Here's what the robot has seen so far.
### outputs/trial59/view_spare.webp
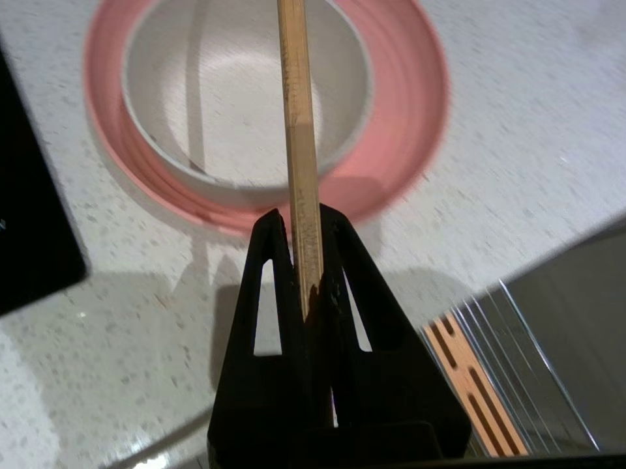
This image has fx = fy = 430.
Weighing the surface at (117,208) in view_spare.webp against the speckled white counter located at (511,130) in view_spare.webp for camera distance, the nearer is the surface at (117,208) in view_spare.webp.
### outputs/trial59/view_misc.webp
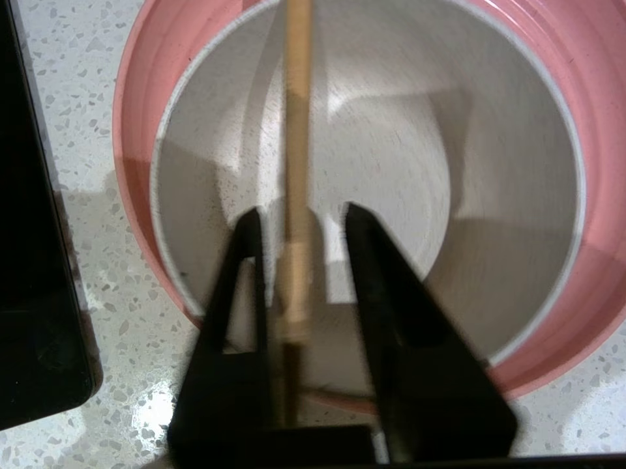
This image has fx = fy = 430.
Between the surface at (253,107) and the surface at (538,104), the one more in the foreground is the surface at (538,104).
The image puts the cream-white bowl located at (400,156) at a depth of 16.7 cm.
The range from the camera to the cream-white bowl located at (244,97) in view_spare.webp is 24.4 cm.
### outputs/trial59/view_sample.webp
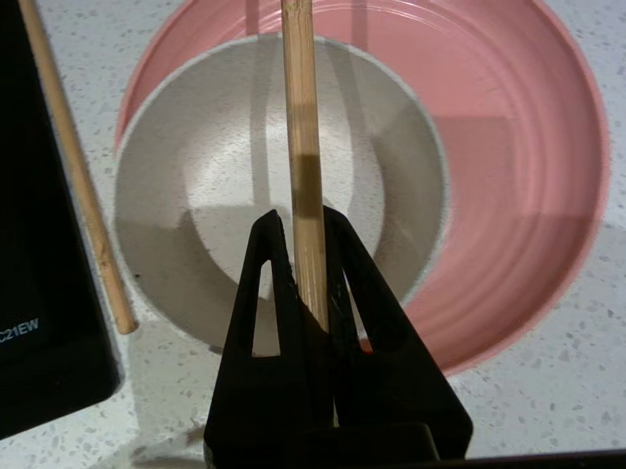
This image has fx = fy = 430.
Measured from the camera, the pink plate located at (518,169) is 18.7 cm away.
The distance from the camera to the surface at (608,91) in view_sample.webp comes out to 19.0 cm.
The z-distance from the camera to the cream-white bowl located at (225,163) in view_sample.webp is 19.4 cm.
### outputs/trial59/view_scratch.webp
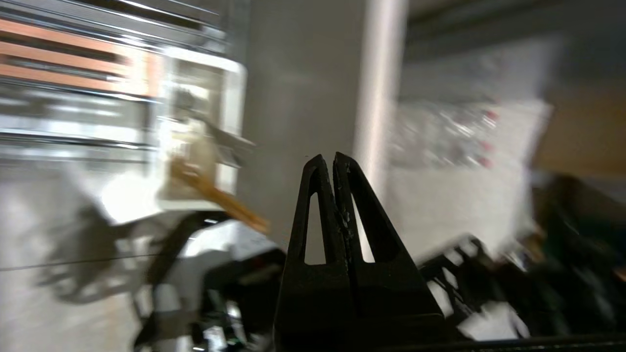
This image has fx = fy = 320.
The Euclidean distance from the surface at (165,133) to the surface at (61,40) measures 12.3 cm.
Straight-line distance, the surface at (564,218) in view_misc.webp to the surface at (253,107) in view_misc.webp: 10.7 cm.
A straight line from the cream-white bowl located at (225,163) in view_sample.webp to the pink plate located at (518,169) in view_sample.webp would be 12.7 cm long.
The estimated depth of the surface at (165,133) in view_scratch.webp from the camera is 34.7 cm.
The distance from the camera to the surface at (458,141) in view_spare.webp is 25.3 cm.
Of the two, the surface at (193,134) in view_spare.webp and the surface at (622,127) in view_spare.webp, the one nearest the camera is the surface at (193,134) in view_spare.webp.
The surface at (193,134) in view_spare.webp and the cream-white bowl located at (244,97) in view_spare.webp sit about 3.7 cm from each other.
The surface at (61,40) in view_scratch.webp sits 30.6 cm from the camera.
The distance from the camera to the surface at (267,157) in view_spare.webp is 23.7 cm.
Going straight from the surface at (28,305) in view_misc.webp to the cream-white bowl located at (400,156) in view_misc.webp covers 15.0 cm.
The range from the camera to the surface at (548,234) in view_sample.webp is 17.2 cm.
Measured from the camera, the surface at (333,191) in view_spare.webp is 23.2 cm away.
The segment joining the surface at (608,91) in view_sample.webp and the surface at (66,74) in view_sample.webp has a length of 25.9 cm.
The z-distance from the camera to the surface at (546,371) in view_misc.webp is 13.8 cm.
